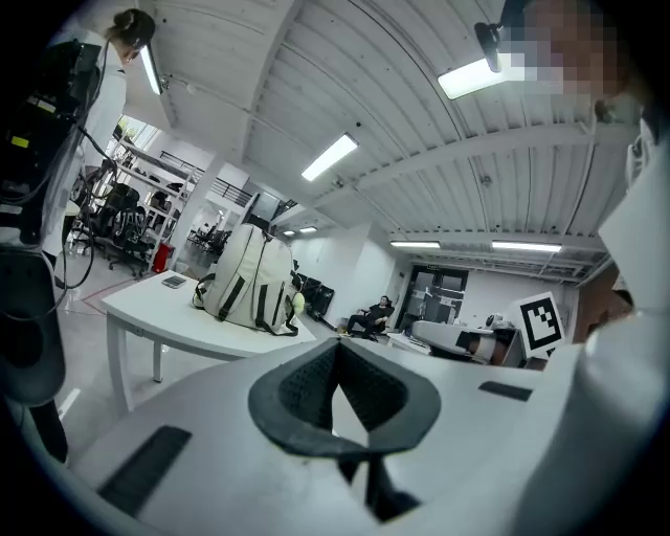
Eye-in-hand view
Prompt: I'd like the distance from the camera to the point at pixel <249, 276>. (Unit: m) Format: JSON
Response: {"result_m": 0.55}

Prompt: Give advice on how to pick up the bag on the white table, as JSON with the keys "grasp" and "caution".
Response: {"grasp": "Grip the top handle or a gathered fold of fabric near the top and lift slowly straight up", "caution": "The contents may be heavy or shift, and loose straps could snag"}

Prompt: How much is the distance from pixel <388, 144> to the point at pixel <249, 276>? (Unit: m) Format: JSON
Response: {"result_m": 2.18}

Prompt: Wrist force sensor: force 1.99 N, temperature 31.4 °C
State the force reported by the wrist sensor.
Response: 1.99 N

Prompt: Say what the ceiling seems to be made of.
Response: White-painted corrugated metal

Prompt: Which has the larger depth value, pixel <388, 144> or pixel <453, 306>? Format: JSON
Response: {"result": "pixel <453, 306>"}

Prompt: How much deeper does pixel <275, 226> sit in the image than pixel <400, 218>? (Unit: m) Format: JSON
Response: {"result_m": 2.14}

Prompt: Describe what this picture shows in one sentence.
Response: A wide-angle view from a gripper shows a bright industrial workspace with a light-coloured backpack on a white table, people around the room and long ceiling lights overhead.

